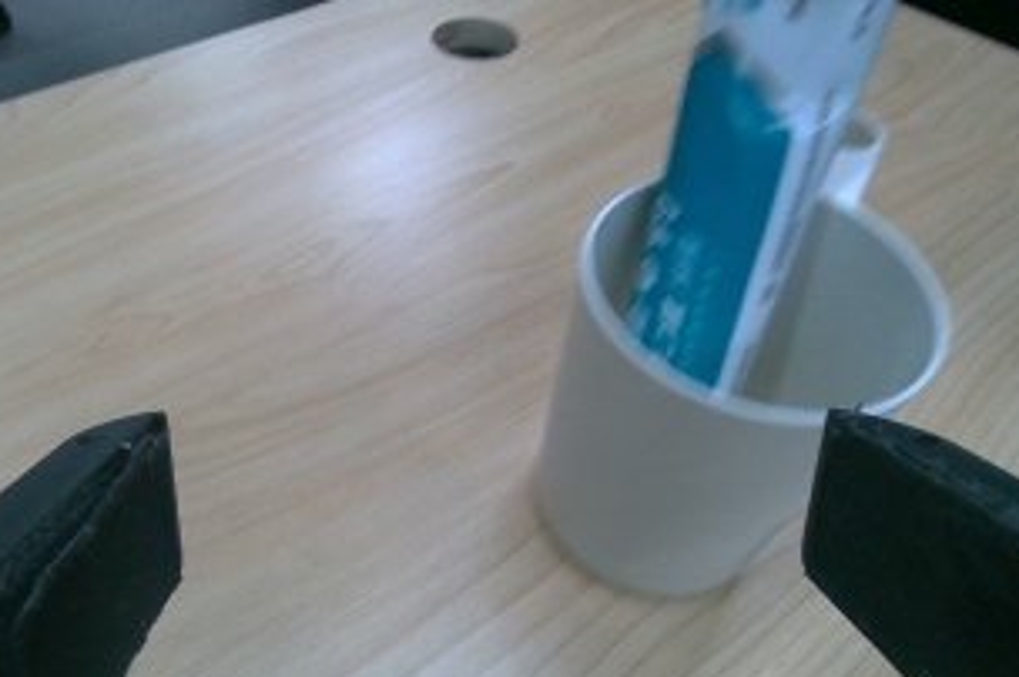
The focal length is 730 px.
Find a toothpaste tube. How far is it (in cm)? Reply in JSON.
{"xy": [786, 58], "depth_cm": 14.4}
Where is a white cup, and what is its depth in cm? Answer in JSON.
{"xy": [675, 464], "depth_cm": 15.8}
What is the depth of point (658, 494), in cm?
17.1
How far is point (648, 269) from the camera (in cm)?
17.3
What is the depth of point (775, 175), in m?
0.152
